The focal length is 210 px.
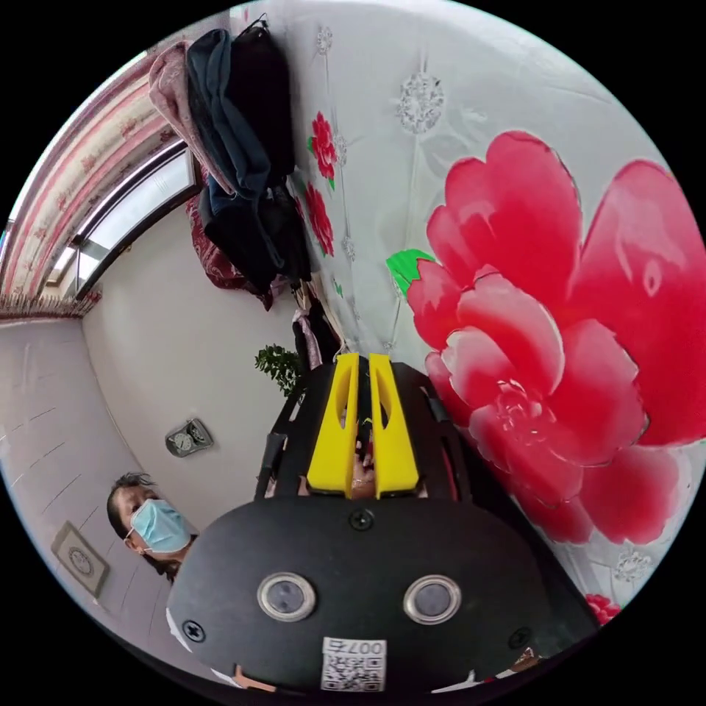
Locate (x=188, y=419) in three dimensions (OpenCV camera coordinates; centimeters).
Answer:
(-144.6, 52.3, 140.6)

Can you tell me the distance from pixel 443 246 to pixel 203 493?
2513 millimetres

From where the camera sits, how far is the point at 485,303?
0.084 m

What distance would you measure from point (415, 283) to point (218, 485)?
7.637ft

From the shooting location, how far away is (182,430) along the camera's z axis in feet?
4.503

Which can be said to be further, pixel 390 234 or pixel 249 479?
pixel 249 479

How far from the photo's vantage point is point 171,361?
132.5 cm

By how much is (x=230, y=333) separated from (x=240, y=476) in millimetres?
1316

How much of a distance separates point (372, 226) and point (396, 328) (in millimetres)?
103

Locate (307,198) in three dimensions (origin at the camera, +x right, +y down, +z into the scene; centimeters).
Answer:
(-8.9, -30.3, 31.4)

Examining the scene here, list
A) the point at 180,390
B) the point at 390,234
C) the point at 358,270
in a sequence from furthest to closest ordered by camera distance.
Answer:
the point at 180,390 → the point at 358,270 → the point at 390,234

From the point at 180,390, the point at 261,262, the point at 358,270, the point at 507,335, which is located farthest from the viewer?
the point at 180,390

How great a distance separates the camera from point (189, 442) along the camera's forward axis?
1400 millimetres

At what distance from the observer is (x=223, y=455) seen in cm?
152.7

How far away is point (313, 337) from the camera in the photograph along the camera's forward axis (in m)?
0.802

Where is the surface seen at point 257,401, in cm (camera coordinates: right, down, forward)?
(-80.0, 35.0, 157.4)

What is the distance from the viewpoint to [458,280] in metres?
0.095

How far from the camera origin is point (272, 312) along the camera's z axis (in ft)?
4.977

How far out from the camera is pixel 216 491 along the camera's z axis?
4.965 ft

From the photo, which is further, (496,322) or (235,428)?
(235,428)

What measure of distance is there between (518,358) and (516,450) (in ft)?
0.196

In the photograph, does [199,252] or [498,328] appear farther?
[199,252]

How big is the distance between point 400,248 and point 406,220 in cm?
2.5
